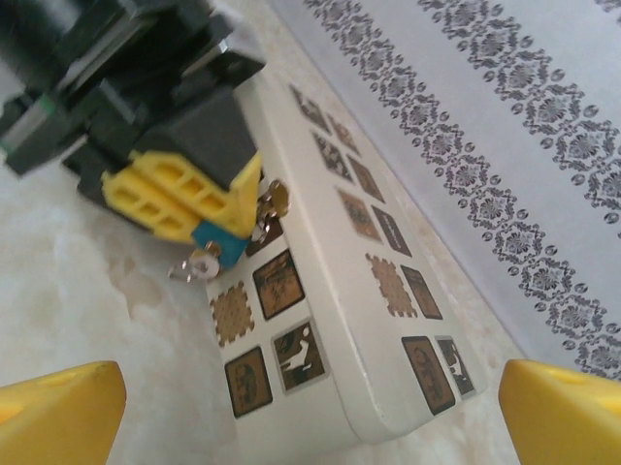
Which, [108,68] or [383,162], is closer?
[108,68]

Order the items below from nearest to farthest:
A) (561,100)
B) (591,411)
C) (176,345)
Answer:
(591,411)
(176,345)
(561,100)

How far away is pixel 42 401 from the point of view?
0.070 metres

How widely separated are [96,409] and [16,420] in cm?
1.9

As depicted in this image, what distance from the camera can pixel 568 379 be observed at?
0.079 metres

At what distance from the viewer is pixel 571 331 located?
0.506 m

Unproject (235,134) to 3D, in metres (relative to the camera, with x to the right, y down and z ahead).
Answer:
(-0.034, -0.046, 0.172)

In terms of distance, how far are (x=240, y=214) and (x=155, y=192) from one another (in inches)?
1.46

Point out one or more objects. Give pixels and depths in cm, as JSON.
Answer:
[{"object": "marble worktop", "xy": [108, 310], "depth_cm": 23.1}, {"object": "teal padlock", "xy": [215, 241], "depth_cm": 17.9}, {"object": "silver key", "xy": [201, 264], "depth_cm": 17.3}, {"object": "beige tiled box", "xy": [340, 321], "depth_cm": 17.0}]

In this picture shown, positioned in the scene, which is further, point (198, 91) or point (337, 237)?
point (337, 237)

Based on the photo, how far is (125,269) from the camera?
252mm

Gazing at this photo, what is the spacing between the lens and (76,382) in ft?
0.255

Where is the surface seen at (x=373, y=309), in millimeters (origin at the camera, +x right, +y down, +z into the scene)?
(32, 37, 195)

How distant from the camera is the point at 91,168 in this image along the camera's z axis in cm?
15.2

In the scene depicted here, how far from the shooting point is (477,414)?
382 millimetres

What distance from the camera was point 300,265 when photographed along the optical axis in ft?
0.612

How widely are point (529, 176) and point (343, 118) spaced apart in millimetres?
276

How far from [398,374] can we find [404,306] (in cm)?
5.8
